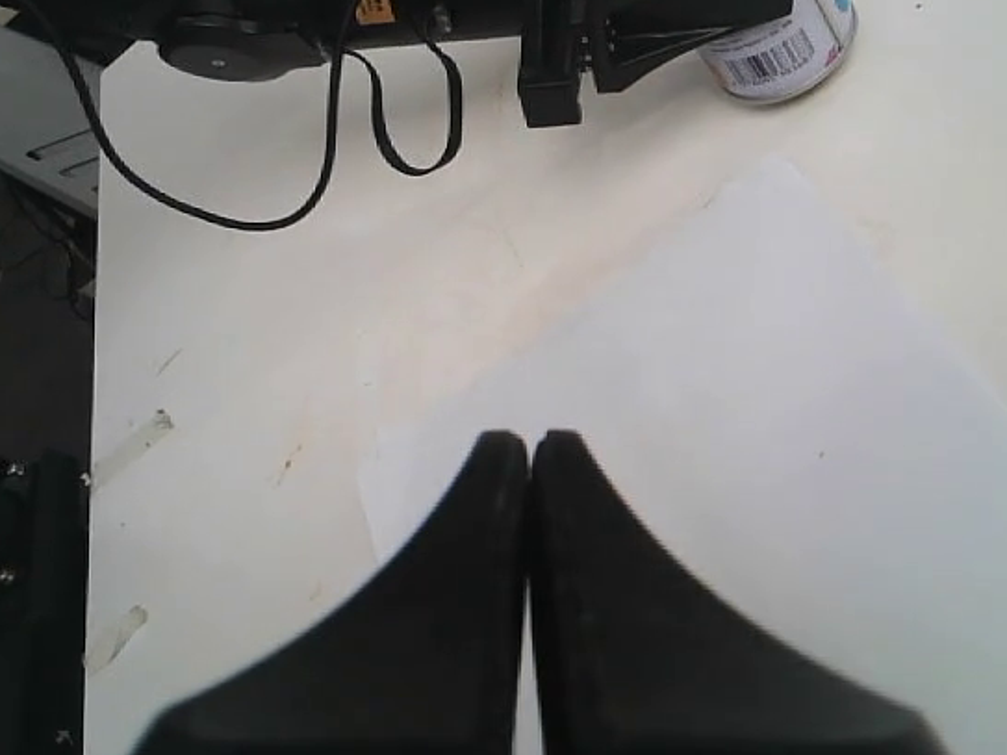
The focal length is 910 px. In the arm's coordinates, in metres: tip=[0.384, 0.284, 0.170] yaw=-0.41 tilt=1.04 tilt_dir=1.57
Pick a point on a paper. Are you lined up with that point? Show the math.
Paper: pixel (783, 420)
Where the gripper would land if it went straight down: (886, 715)
Error right in the image ≈ -0.016 m
Error up in the image ≈ 0.091 m
Image right, in the arm's axes = (cos(yaw), sin(yaw)) = (cos(-0.41), sin(-0.41)) = (0.917, -0.399)
Image up, in the arm's axes = (-sin(yaw), cos(yaw)) = (0.399, 0.917)
Move = error right × image right + error up × image up = -0.016 × (0.917, -0.399) + 0.091 × (0.399, 0.917) = (0.022, 0.090) m
Goal = tip + move = (0.384, 0.284) + (0.022, 0.090) = (0.406, 0.374) m
Distance to move = √(0.022² + 0.090²) = 0.093 m
Lined up (within 0.02 m)? 0.093 ≥ 0.02, so no
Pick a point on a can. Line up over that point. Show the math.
Can: pixel (770, 62)
Where the gripper would land if it went straight down: (886, 715)
Error right in the image ≈ 0.007 m, ignoring height (the point only appears left of the landing spot because of the viewpoint)
Error up in the image ≈ 0.228 m
Image right, in the arm's axes = (cos(yaw), sin(yaw)) = (cos(-0.41), sin(-0.41)) = (0.917, -0.399)
Image up, in the arm's axes = (-sin(yaw), cos(yaw)) = (0.399, 0.917)
Move = error right × image right + error up × image up = 0.007 × (0.917, -0.399) + 0.228 × (0.399, 0.917) = (0.097, 0.206) m
Goal = tip + move = (0.384, 0.284) + (0.097, 0.206) = (0.481, 0.490) m
Distance to move = √(0.097² + 0.206²) = 0.228 m
Lined up already (within 0.02 m)? 0.228 ≥ 0.02, so no
